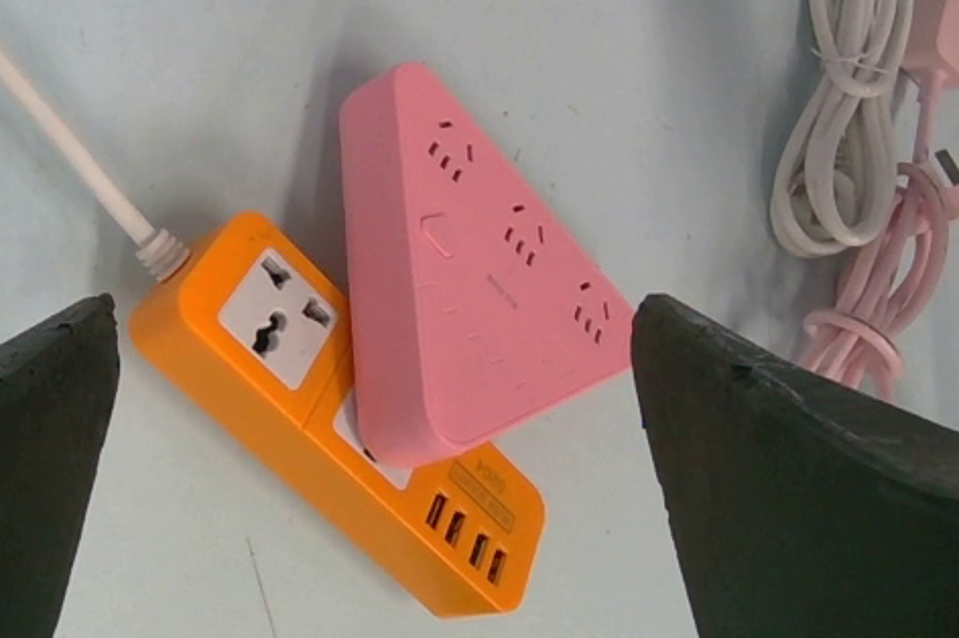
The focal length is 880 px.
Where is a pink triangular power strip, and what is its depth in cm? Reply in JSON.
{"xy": [492, 320], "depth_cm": 28.7}
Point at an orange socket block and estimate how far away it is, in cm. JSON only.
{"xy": [240, 332], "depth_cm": 25.8}
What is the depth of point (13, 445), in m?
0.107
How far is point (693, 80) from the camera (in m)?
0.413
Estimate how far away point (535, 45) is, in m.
0.371
